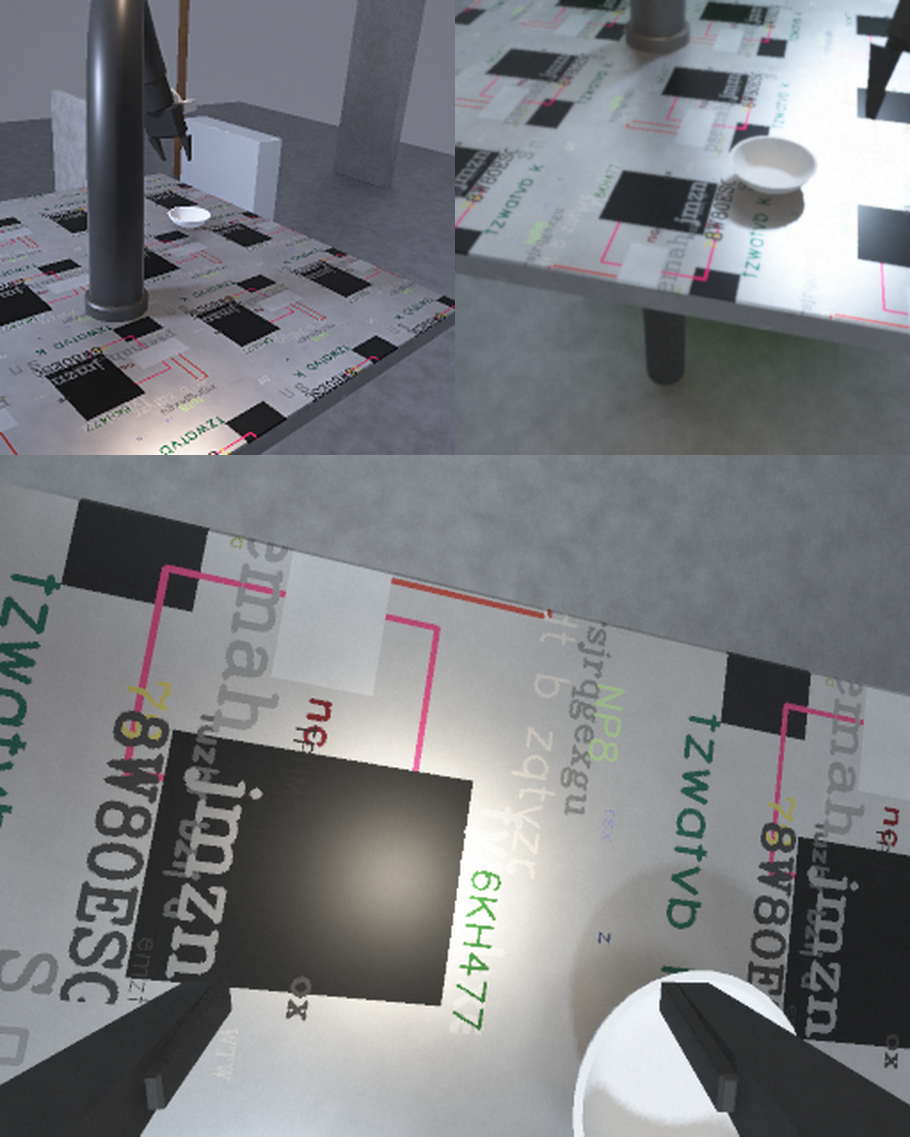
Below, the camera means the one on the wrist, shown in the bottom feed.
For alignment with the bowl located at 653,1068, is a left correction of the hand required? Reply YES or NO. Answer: NO.
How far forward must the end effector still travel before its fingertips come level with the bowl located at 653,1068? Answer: 94 millimetres.
